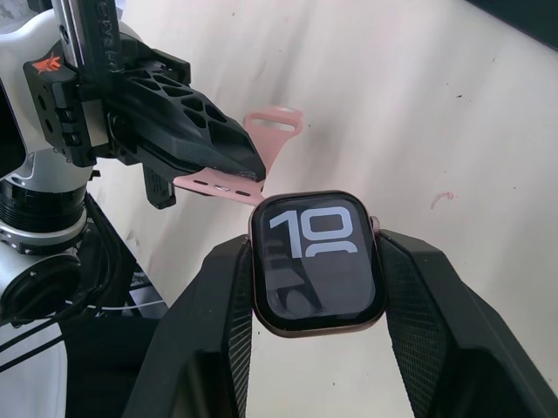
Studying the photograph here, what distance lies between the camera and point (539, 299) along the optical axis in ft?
0.388

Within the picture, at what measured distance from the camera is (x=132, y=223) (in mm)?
400

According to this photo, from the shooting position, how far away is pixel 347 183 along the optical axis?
0.185 m

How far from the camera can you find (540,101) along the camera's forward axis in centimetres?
12.7

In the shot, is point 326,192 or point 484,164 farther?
point 484,164

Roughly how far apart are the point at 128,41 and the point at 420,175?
0.139 metres

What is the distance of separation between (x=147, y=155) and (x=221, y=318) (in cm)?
9.3

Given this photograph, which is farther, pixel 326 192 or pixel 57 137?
pixel 57 137

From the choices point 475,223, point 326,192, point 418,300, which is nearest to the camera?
point 418,300

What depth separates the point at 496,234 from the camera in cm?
13.1

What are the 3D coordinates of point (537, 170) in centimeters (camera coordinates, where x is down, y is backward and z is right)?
(-1.5, -12.5, 9.4)

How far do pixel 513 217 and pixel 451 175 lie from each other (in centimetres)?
2.9

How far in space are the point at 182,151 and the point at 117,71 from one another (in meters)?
0.051

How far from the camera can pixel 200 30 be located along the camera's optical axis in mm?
345

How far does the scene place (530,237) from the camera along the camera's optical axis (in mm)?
123

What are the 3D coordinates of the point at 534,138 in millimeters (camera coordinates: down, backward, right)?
(-27, -127, 95)

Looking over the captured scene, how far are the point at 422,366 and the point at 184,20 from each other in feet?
1.376

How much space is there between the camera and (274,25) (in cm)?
25.5

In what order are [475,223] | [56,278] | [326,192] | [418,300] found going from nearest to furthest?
[418,300]
[326,192]
[475,223]
[56,278]

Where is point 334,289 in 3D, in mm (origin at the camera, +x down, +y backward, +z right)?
(20, -88, 14)

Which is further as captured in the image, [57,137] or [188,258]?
[188,258]

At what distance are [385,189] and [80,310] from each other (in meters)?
0.295

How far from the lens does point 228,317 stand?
0.205 feet
